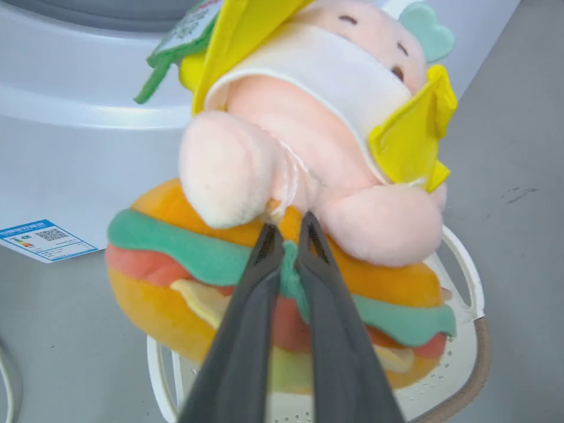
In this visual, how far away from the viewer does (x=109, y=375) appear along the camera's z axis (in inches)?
15.80

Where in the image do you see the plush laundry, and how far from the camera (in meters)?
(302, 177), 0.099 meters

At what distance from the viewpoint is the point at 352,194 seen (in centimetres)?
10.2

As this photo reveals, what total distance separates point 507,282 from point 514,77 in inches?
20.68

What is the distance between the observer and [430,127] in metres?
0.114

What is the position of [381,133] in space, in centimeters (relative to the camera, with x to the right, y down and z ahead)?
(3.4, -2.7, 9.5)

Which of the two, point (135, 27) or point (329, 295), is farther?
point (135, 27)

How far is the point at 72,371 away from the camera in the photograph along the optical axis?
40.6 centimetres

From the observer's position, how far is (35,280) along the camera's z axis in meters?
0.458

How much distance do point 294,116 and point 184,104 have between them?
0.213 m

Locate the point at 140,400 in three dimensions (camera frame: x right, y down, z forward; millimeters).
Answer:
(-187, 251, 386)

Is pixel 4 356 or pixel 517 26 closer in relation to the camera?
pixel 4 356

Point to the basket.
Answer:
(469, 276)

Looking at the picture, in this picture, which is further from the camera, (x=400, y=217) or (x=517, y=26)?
(x=517, y=26)

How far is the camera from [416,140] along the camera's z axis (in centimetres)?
11.0

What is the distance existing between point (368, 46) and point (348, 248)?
0.079 m

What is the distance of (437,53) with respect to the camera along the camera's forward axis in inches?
5.07

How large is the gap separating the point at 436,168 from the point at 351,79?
6.0cm

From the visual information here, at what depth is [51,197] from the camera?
12.39 inches
